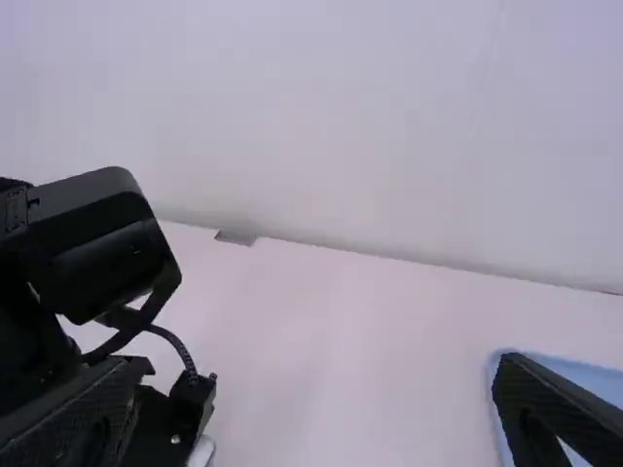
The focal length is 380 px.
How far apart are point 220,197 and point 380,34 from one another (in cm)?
34.1

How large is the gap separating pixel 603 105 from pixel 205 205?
569mm

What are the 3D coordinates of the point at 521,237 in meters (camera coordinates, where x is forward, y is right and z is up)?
(0.553, 0.304, 0.000)

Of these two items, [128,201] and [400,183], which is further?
[400,183]

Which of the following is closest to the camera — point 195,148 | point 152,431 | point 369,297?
point 152,431

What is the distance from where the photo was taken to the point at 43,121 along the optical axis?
24.81 inches

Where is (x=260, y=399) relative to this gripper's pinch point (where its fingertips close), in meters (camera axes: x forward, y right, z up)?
(0.282, -0.052, -0.125)

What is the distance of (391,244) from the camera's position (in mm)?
606

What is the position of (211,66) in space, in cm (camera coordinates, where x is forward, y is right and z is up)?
(52.0, -13.8, 23.5)

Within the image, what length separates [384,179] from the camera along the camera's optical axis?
1.814ft

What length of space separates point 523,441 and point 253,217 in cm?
57.9

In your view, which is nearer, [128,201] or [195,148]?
[128,201]

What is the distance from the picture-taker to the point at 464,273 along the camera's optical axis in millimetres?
570

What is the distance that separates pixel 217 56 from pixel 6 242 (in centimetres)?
43.9

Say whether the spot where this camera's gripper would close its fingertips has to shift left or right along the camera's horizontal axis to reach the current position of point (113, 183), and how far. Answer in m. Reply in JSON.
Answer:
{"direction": "left", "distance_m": 0.093}

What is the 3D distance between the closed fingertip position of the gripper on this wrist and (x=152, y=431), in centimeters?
15.1

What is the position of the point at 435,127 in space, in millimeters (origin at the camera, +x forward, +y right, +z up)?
(499, 161, 144)

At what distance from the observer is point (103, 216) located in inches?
6.54

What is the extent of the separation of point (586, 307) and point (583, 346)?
0.085 m

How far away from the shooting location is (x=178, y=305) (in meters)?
0.479

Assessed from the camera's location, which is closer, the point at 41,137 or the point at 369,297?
the point at 369,297

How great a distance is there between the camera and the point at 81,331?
1.424ft

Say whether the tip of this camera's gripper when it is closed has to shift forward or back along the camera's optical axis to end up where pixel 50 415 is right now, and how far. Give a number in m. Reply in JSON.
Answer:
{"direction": "back", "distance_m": 0.028}

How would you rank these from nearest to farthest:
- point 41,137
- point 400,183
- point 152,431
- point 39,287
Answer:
point 39,287 → point 152,431 → point 400,183 → point 41,137

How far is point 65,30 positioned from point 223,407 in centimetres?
55.8

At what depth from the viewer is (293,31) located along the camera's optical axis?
474 millimetres

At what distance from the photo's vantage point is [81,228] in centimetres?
16.2
